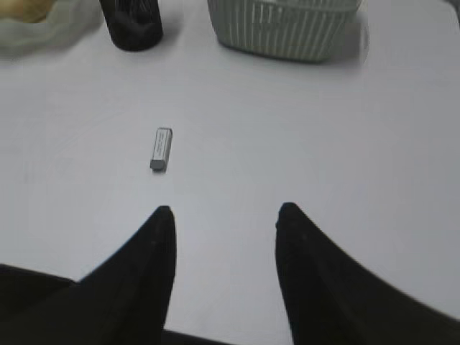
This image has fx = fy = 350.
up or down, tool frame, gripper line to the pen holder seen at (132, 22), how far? The gripper's vertical error to the pen holder seen at (132, 22), expressed in its own frame, is 44 millimeters up.
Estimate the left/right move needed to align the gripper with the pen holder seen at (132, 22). Relative to the jaws, the side-to-side position of the pen holder seen at (132, 22) is 117 millimeters left.
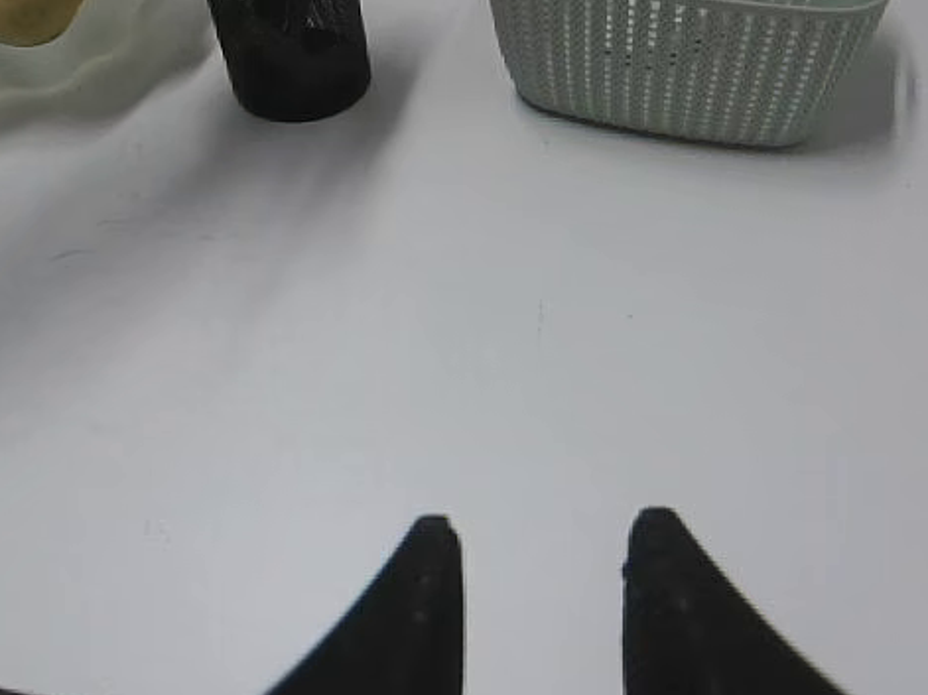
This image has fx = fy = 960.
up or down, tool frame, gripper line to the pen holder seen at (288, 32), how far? The gripper's vertical error to the pen holder seen at (288, 32), expressed in its own frame, is 35 millimeters up.
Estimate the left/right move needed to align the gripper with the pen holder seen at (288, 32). Relative to the jaws, the side-to-side position of the pen holder seen at (288, 32) is 119 millimeters left.
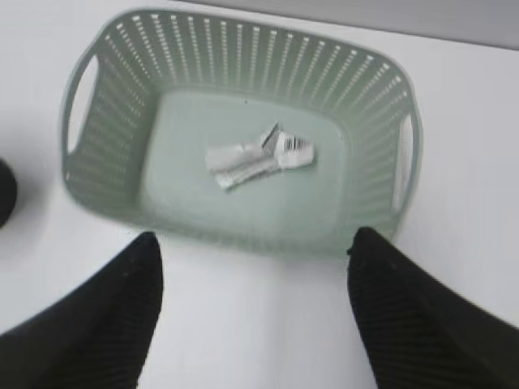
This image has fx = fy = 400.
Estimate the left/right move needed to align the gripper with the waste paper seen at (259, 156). Relative to the jaws, the side-to-side position of the waste paper seen at (259, 156) is 6 millimeters right.
